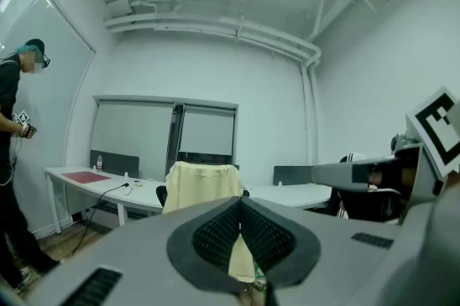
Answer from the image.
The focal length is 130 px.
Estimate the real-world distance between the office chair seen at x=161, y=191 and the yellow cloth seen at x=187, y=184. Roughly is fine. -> roughly 228 millimeters
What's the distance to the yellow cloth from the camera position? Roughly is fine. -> Roughly 510 millimeters.
